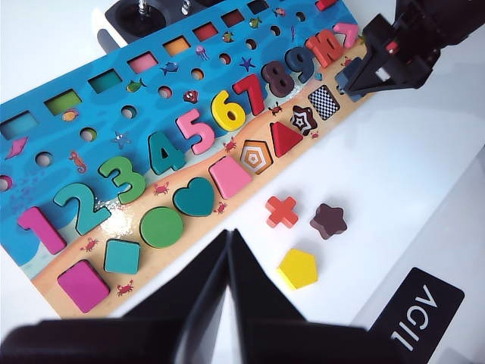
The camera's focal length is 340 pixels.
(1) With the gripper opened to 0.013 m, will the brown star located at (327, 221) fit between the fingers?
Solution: nope
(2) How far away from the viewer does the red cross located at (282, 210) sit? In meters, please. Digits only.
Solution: 0.324
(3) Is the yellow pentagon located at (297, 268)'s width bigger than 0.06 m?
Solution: nope
